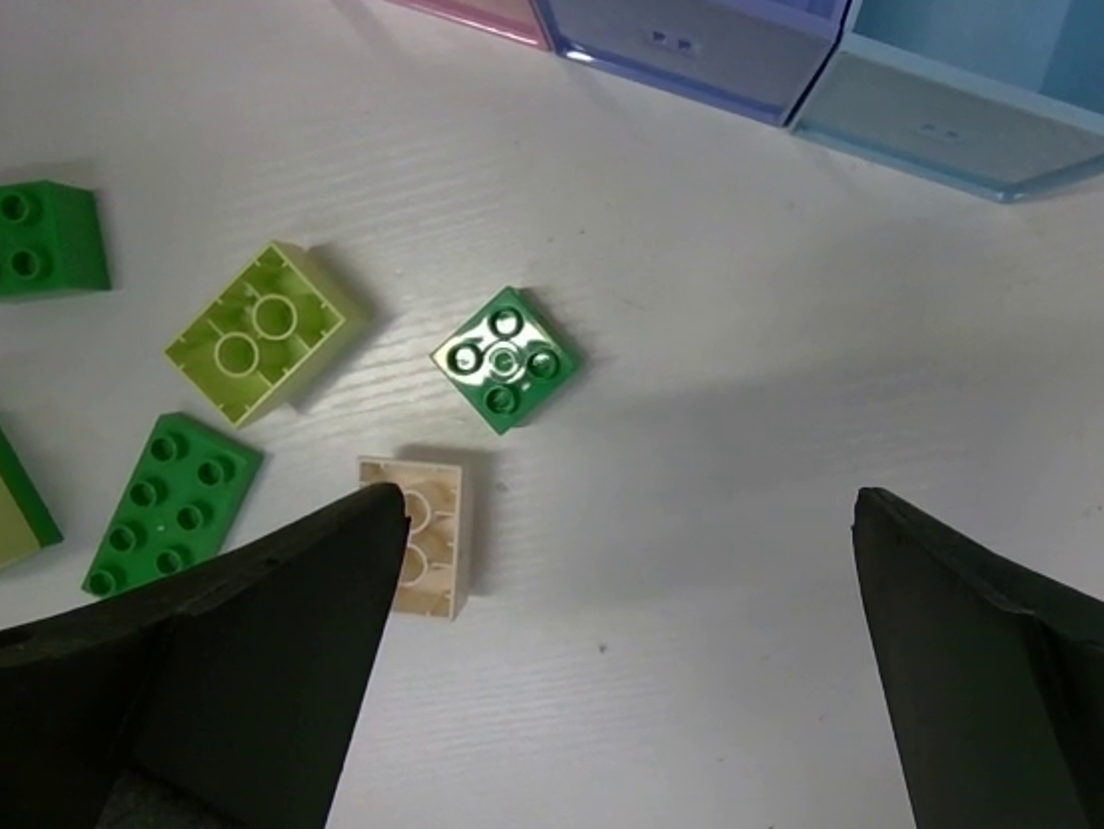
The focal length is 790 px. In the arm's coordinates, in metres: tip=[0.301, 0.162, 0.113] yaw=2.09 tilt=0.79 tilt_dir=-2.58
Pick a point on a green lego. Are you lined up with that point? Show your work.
Green lego: at (506, 360)
Where the gripper would land, going straight down: (654, 441)
Error right in the picture ≈ -0.042 m
Error up in the picture ≈ 0.026 m
Picture right, in the arm's axes = (cos(yaw), sin(yaw)) = (cos(2.09), sin(2.09)) = (-0.496, 0.868)
Picture up, in the arm's axes = (-sin(yaw), cos(yaw)) = (-0.868, -0.496)
Move = error right · picture right + error up · picture up = -0.042 · (-0.496, 0.868) + 0.026 · (-0.868, -0.496) = (-0.002, -0.049) m
New position = tip + move = (0.301, 0.162) + (-0.002, -0.049) = (0.299, 0.113) m
Distance to move = √((-0.002)² + (-0.049)²) = 0.049 m
Lined up (within 0.02 m)? 0.049 ≥ 0.02, so no
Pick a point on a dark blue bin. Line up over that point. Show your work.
Dark blue bin: at (679, 22)
Where the gripper would land, going straight down: (654, 441)
Error right in the picture ≈ 0.009 m
Error up in the picture ≈ 0.107 m
Picture right, in the arm's axes = (cos(yaw), sin(yaw)) = (cos(2.09), sin(2.09)) = (-0.496, 0.868)
Picture up, in the arm's axes = (-sin(yaw), cos(yaw)) = (-0.868, -0.496)
Move = error right · picture right + error up · picture up = 0.009 · (-0.496, 0.868) + 0.107 · (-0.868, -0.496) = (-0.097, -0.045) m
New position = tip + move = (0.301, 0.162) + (-0.097, -0.045) = (0.204, 0.117) m
Distance to move = √((-0.097)² + (-0.045)²) = 0.107 m
Lined up before moving (within 0.02 m)? 0.107 ≥ 0.02, so no
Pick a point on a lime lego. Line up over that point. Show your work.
Lime lego: at (260, 328)
Where the gripper would land, going straight down: (654, 441)
Error right in the picture ≈ -0.112 m
Error up in the picture ≈ 0.035 m
Picture right, in the arm's axes = (cos(yaw), sin(yaw)) = (cos(2.09), sin(2.09)) = (-0.496, 0.868)
Picture up, in the arm's axes = (-sin(yaw), cos(yaw)) = (-0.868, -0.496)
Move = error right · picture right + error up · picture up = -0.112 · (-0.496, 0.868) + 0.035 · (-0.868, -0.496) = (0.025, -0.115) m
New position = tip + move = (0.301, 0.162) + (0.025, -0.115) = (0.326, 0.047) m
Distance to move = √(0.025² + (-0.115)²) = 0.118 m
Lined up before moving (within 0.02 m)? 0.118 ≥ 0.02, so no
